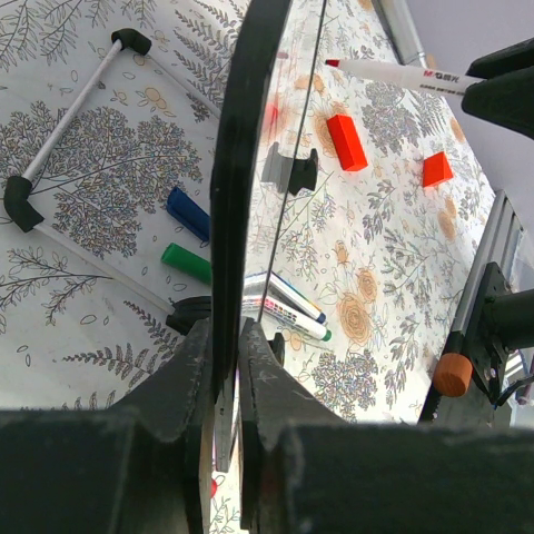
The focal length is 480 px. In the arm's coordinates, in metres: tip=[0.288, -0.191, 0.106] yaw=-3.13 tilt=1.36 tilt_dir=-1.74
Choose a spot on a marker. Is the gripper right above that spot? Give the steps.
Marker: pixel (417, 78)
Where the gripper would land: (86, 380)
Error right in the image ≈ 0.074 m
Error up in the image ≈ 0.123 m
Image right, in the arm's axes = (cos(yaw), sin(yaw)) = (cos(-3.13), sin(-3.13)) = (-1.000, -0.012)
Image up, in the arm's axes = (-sin(yaw), cos(yaw)) = (0.012, -1.000)
Move = error right × image right + error up × image up = 0.074 × (-1.000, -0.012) + 0.123 × (0.012, -1.000) = (-0.073, -0.124) m
New position = tip + move = (0.288, -0.191) + (-0.073, -0.124) = (0.215, -0.315) m
Distance to move = √((-0.073)² + (-0.124)²) = 0.144 m
Lined up (within 0.02 m)? 0.144 ≥ 0.02, so no
